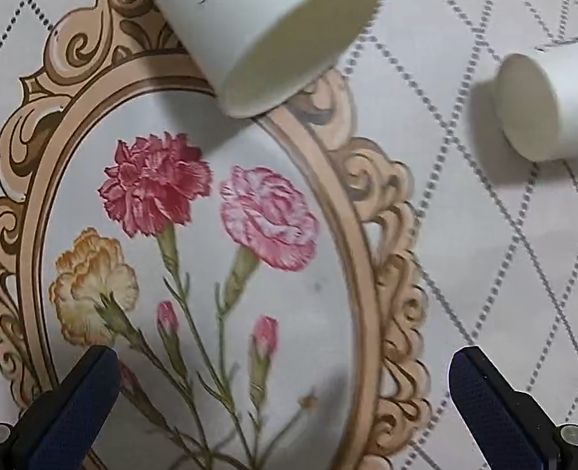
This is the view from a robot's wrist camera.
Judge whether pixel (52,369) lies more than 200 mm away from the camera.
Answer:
Nope.
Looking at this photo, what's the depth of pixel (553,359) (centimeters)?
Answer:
19 cm.
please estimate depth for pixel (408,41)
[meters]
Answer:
0.17 m.
